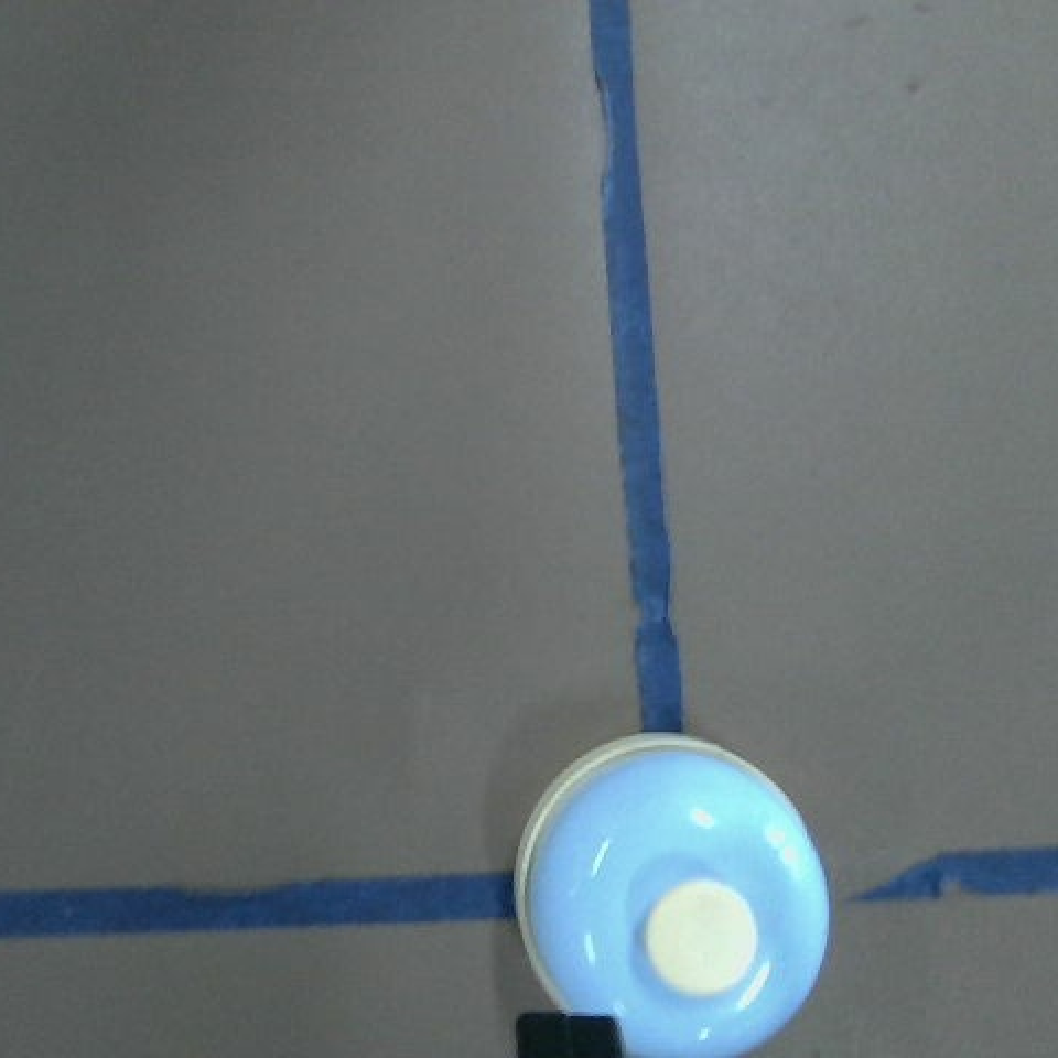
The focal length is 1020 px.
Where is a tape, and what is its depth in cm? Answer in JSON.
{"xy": [633, 439], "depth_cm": 24.1}
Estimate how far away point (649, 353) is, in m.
0.244
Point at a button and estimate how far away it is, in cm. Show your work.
Location: (697, 933)
Edges: (516, 895), (827, 895)
Apparent size = 827 - 516 = 311 px
Actual size ~ 6.1 cm
Depth = focal length * actual size / apparent size = 1020 * 6.1 / 311 = 20.0 cm
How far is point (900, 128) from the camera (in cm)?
25.2
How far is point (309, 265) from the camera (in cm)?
24.7
